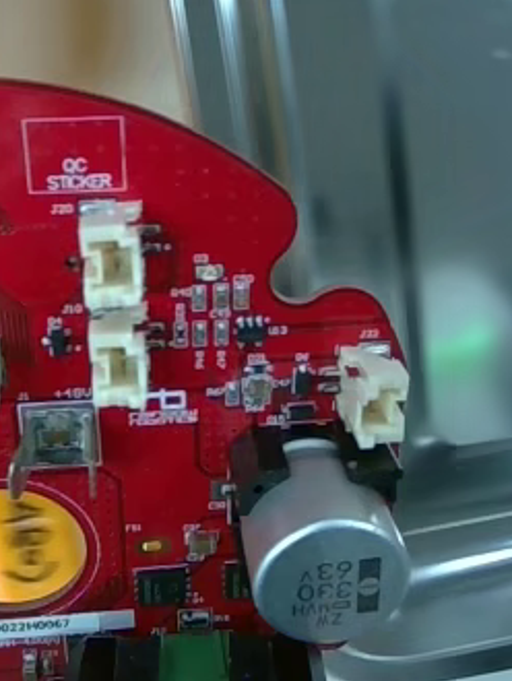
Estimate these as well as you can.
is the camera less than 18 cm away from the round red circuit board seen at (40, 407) Yes
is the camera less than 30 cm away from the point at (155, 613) Yes
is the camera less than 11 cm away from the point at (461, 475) No
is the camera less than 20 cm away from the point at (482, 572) No
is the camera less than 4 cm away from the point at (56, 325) No
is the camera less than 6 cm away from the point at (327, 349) No
